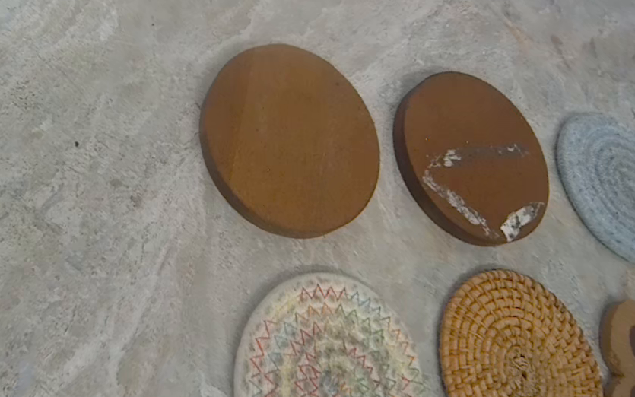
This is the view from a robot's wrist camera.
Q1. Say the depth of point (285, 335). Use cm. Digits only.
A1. 25.9

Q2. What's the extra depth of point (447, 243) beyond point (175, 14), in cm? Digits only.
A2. 4.7

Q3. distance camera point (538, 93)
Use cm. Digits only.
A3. 42.5

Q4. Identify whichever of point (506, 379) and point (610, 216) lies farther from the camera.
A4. point (610, 216)

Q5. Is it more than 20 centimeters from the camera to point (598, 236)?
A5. yes

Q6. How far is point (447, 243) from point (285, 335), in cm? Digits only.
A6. 12.6

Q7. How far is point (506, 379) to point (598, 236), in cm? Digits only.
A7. 13.2

